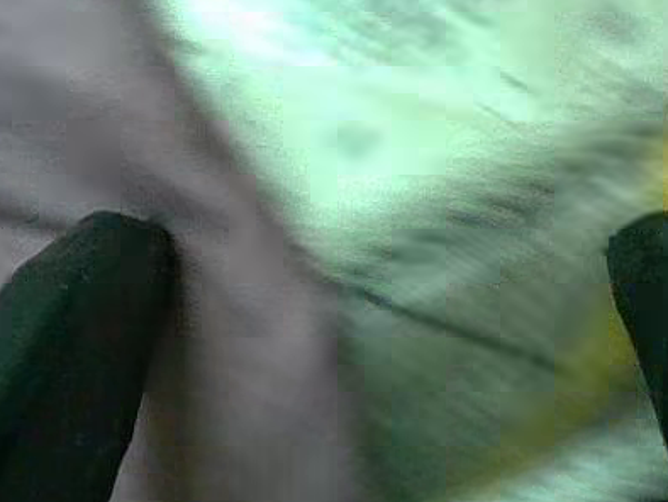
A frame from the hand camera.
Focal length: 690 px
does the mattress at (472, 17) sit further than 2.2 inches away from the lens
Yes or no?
yes

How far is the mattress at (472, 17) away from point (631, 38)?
1.1 inches

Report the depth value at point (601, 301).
4.2 inches

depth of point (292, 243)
4.0 inches

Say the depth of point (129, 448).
3.7 inches

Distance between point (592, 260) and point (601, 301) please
0.3 inches

